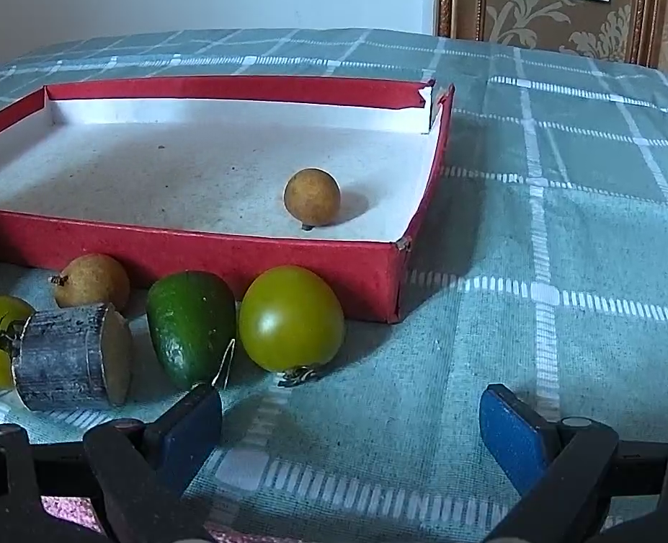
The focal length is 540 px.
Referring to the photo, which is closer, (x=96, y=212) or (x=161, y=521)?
(x=161, y=521)

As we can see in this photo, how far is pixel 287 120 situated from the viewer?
0.35 meters

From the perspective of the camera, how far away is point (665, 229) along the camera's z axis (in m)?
0.25

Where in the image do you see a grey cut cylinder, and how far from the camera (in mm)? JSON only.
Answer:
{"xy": [73, 359], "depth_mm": 146}

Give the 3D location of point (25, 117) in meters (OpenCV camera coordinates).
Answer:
(-0.242, -0.119, 0.360)

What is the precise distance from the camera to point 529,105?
1.302 feet

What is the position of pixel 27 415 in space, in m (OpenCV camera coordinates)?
(-0.105, 0.049, 0.158)

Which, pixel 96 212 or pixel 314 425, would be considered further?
pixel 96 212

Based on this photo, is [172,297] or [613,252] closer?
[172,297]

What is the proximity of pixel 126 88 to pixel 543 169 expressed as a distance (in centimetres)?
29.9

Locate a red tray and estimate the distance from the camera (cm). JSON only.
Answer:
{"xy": [141, 240], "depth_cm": 19.5}

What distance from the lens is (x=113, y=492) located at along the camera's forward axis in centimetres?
6.9

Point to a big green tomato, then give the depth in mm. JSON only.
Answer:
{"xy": [290, 319], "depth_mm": 163}

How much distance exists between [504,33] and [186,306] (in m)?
0.80

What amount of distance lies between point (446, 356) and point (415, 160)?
153mm

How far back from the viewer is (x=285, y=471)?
0.476ft

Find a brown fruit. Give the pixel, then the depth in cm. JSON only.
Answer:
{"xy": [94, 280], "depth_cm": 18.8}

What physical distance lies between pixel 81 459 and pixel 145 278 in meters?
0.13

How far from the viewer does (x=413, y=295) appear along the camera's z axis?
0.691ft

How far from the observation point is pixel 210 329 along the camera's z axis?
0.17m

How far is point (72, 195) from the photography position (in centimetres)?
28.3

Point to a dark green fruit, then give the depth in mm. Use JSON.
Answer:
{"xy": [189, 319], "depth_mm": 165}
